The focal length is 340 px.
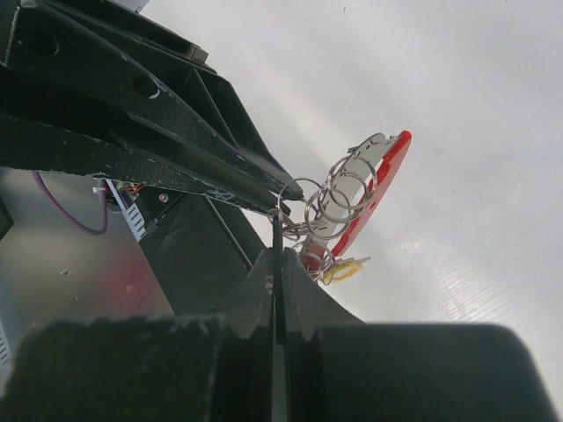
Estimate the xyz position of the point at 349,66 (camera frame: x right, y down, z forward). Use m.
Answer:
(0.085, -0.188, 0.430)

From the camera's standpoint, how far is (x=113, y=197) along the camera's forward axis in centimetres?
55.5

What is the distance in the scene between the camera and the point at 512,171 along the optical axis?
0.35 meters

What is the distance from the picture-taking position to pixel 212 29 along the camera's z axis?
524mm

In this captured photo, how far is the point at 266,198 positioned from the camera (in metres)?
0.17

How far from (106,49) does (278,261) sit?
0.307ft

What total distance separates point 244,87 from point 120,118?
375 mm

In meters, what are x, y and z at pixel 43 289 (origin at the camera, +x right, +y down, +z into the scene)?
(-0.409, 0.127, 0.581)

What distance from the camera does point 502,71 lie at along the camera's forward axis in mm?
364

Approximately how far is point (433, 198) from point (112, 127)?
33.3 cm

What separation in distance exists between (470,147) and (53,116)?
0.38m

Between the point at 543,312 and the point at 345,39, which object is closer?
the point at 543,312

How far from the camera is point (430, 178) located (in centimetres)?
37.8

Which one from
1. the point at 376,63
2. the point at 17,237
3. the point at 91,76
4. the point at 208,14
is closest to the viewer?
the point at 91,76

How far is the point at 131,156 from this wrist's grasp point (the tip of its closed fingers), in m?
0.07

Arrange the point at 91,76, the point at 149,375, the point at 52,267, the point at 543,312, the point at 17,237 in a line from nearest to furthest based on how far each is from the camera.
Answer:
the point at 149,375
the point at 91,76
the point at 543,312
the point at 52,267
the point at 17,237

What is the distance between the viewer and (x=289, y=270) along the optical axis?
11.4 centimetres

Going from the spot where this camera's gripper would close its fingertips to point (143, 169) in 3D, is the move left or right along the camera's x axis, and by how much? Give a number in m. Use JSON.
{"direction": "left", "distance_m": 0.059}

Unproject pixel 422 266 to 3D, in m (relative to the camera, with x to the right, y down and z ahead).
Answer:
(0.152, 0.056, 0.370)

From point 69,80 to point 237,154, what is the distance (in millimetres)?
66

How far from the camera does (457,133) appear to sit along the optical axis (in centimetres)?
37.3

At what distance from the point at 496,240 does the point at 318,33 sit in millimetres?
333

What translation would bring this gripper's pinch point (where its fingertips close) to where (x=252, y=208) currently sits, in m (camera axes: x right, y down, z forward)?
(-0.013, -0.021, 0.017)

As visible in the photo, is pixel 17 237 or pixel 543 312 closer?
pixel 543 312

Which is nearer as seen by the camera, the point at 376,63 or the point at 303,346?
the point at 303,346

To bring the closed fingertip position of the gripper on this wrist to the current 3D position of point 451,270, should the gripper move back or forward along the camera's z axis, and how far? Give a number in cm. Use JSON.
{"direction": "forward", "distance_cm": 20.9}

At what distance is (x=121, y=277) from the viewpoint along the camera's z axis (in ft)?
1.71
